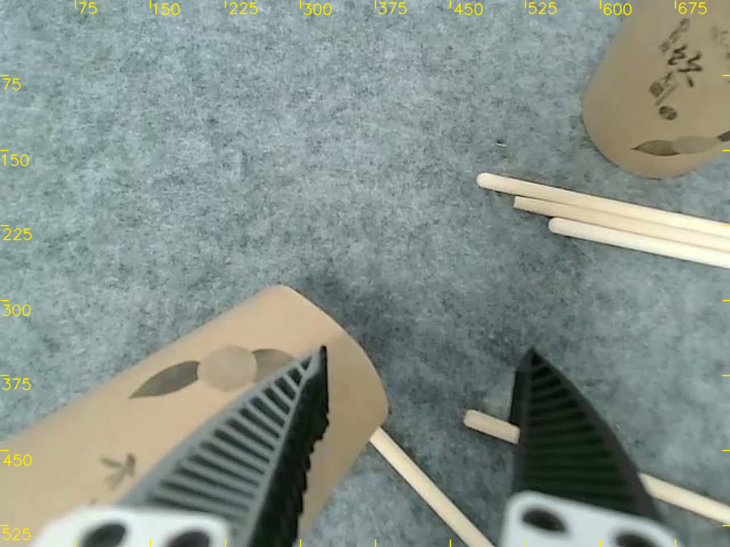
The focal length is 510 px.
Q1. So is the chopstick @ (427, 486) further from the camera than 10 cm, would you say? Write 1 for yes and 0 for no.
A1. 1

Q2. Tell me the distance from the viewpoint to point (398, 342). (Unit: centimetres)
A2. 18.6 cm

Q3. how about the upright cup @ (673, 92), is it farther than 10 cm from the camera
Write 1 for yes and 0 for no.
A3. 1

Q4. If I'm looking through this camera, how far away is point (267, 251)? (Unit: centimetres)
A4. 19.4 cm

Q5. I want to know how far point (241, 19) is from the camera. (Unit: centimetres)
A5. 21.5 cm

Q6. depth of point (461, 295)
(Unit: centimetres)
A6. 19.0 cm

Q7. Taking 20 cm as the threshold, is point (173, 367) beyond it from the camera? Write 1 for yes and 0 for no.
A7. 0

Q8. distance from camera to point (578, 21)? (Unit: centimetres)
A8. 21.4 cm

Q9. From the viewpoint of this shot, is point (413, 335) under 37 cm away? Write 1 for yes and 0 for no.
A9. 1

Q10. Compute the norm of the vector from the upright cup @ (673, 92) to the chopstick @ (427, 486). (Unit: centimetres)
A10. 14.9 cm

